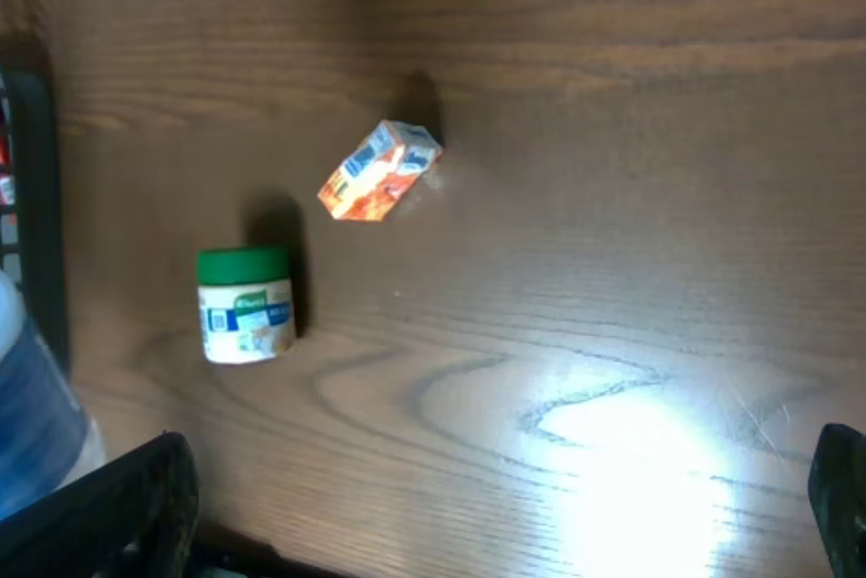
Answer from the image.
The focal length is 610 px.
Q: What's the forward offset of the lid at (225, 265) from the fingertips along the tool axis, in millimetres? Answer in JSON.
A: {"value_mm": 328}
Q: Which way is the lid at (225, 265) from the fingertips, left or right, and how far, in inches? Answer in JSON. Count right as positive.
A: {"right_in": -7.8}
